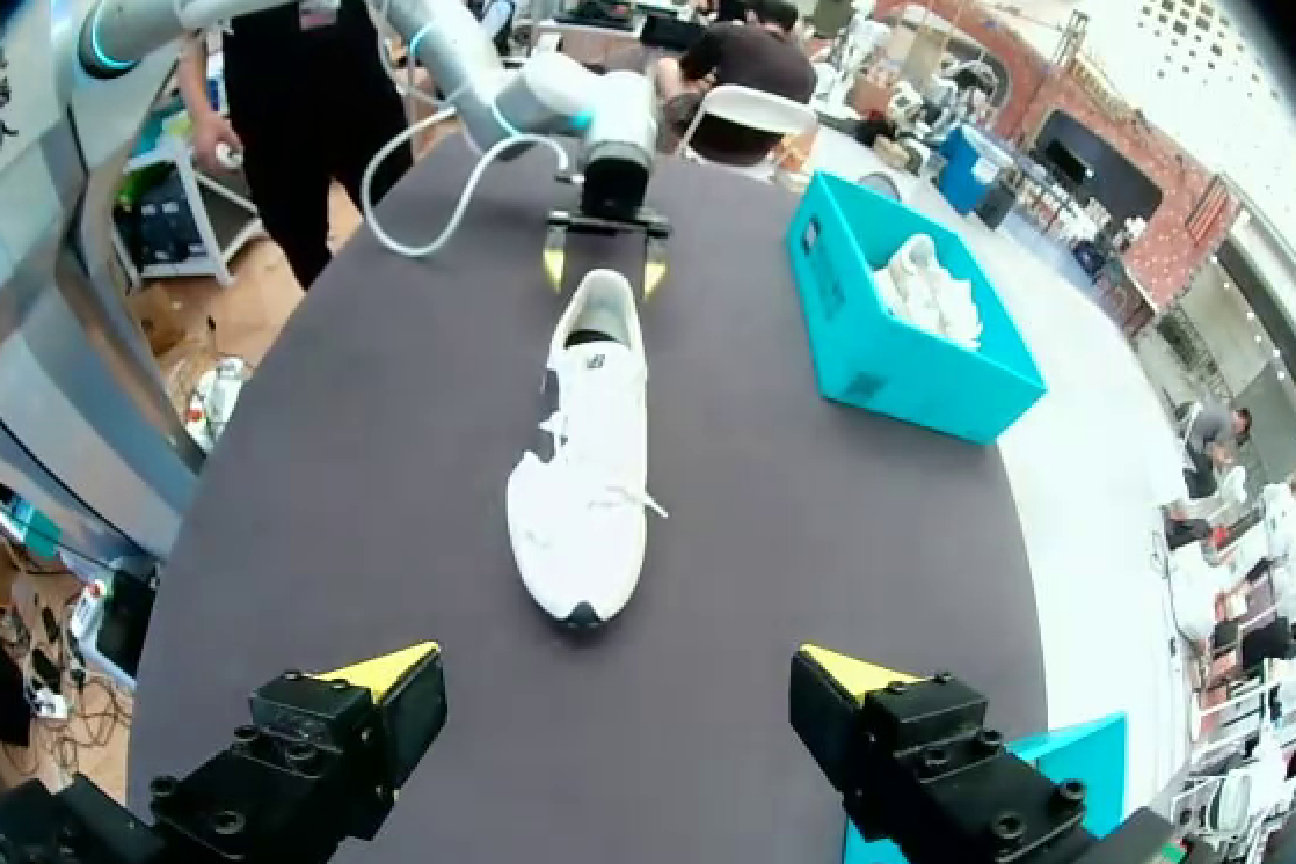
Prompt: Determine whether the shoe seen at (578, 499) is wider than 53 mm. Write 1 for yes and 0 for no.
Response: 1

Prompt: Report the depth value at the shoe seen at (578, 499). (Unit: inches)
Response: Close to 13.3 in.

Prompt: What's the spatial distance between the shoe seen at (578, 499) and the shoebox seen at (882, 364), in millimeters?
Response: Approximately 369 mm.

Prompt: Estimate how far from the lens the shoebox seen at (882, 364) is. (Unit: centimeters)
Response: It's 47.1 cm away.

